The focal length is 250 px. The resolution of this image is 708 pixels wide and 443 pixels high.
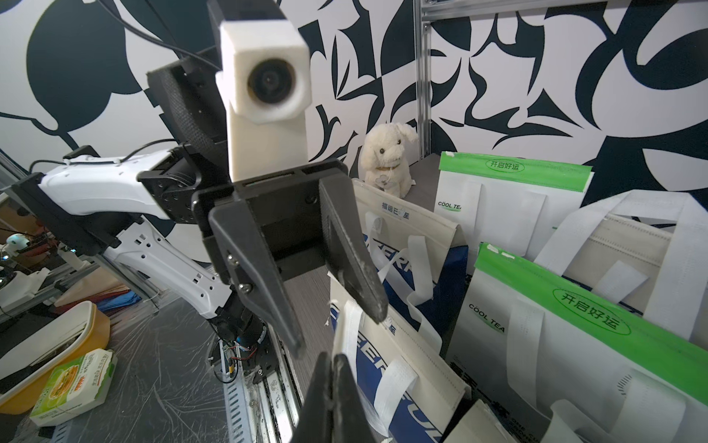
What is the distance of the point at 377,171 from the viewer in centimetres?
71.8

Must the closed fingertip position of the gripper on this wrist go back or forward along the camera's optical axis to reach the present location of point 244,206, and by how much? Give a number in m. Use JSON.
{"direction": "forward", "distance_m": 0.040}

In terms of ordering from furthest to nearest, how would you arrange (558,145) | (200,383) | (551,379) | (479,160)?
(558,145) → (200,383) → (479,160) → (551,379)

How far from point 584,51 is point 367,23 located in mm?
477

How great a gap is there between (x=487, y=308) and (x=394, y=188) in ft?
1.596

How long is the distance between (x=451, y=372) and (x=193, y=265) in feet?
1.425

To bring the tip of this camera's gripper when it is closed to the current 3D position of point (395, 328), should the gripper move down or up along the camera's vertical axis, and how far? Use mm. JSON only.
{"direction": "down", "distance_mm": 51}

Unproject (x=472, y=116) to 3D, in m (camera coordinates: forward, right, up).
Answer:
(0.727, 0.389, 0.292)

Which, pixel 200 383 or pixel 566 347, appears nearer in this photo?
pixel 566 347

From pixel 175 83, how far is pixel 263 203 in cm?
11.2

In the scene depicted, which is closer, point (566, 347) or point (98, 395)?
point (566, 347)

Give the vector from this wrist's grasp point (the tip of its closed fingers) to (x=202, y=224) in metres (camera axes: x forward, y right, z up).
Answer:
(0.053, -0.083, 0.050)

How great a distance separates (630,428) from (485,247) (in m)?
0.161

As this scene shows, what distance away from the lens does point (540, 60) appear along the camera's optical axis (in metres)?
0.525

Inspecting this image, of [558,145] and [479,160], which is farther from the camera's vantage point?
[558,145]

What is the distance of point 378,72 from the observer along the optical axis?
741mm

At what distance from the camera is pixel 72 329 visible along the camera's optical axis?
0.621 m

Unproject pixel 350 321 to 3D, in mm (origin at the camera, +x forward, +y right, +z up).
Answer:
(308, 12, -113)

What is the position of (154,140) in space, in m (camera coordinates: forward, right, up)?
(0.567, -0.426, 0.177)

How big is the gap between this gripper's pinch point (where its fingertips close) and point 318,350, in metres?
0.468

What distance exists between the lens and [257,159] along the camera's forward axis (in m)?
0.149

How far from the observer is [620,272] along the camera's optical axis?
0.254m

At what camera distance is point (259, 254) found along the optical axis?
0.396ft

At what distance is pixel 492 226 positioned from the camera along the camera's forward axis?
42.2cm

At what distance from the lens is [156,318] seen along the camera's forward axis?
0.687 meters

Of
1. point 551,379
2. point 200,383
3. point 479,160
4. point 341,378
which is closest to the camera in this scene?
point 341,378

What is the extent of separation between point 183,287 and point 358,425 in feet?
1.533
